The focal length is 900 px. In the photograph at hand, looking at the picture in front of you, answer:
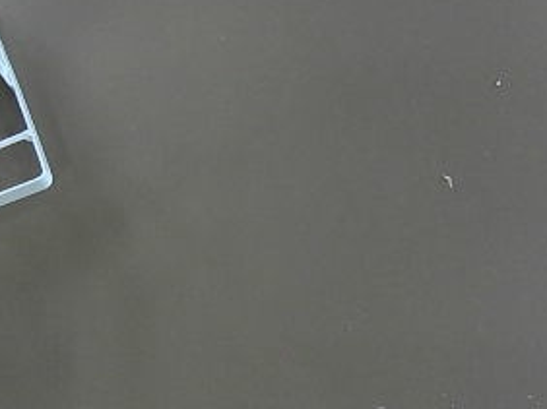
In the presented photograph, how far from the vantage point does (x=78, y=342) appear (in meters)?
0.459

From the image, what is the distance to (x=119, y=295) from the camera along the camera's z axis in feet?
1.526

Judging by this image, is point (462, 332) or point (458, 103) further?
point (458, 103)

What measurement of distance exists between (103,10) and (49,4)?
31mm

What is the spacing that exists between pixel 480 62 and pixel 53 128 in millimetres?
236

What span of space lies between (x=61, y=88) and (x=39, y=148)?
0.129 ft

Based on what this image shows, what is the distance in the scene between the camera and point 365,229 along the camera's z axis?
0.472m

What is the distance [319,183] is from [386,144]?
43 millimetres

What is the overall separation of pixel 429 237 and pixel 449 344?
2.23 inches

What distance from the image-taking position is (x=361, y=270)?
18.32 inches

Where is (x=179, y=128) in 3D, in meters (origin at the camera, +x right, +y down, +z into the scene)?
(-0.051, -0.041, 0.492)

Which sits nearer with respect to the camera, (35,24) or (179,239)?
(179,239)

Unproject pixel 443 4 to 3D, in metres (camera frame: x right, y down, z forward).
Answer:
(0.096, -0.113, 0.509)

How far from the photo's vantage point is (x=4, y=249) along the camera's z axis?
47.5 cm

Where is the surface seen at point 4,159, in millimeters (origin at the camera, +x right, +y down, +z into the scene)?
(-143, -24, 487)

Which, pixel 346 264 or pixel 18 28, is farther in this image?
pixel 18 28

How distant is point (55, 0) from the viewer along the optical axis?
0.517 m

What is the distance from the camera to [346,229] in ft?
1.549

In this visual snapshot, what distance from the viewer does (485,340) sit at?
0.453 metres

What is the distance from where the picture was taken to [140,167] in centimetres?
48.6

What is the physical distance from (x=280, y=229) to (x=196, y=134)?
7.0 centimetres
